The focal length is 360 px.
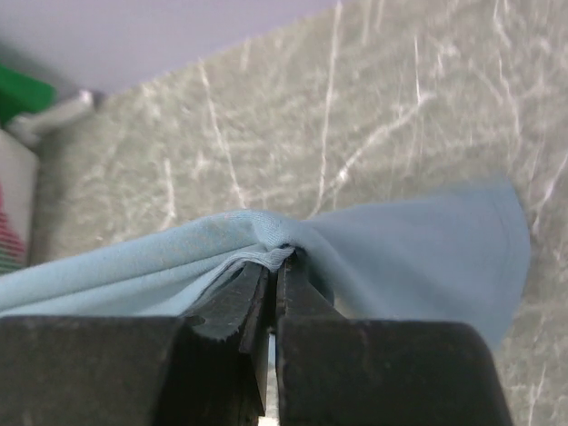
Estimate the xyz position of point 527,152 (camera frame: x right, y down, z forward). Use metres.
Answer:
(0.266, -0.066, 0.382)

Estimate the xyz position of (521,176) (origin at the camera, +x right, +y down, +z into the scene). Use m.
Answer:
(0.256, -0.039, 0.379)

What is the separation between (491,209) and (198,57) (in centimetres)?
50.0

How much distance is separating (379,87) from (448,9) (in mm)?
135

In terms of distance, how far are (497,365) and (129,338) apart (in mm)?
410

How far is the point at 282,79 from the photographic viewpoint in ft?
1.728

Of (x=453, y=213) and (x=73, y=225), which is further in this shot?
(x=73, y=225)

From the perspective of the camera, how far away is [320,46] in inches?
20.32

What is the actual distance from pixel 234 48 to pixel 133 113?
0.212 meters

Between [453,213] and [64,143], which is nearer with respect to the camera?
[453,213]

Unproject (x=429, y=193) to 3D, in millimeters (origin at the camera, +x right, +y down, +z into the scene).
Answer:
(168, -22, 410)

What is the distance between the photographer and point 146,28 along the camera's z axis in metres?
0.541

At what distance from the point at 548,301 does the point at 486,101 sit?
0.750ft

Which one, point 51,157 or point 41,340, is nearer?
point 41,340

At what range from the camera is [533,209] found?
0.367 meters

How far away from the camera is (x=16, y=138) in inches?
27.01

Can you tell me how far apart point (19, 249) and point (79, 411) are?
0.732 metres

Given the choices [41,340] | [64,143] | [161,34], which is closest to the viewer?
[41,340]

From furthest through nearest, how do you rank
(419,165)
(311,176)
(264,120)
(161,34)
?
(161,34) > (264,120) > (311,176) > (419,165)

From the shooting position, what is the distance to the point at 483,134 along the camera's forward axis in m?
0.403

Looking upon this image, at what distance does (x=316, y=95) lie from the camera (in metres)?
0.498

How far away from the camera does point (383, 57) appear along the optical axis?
18.67 inches

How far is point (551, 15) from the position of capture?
407mm
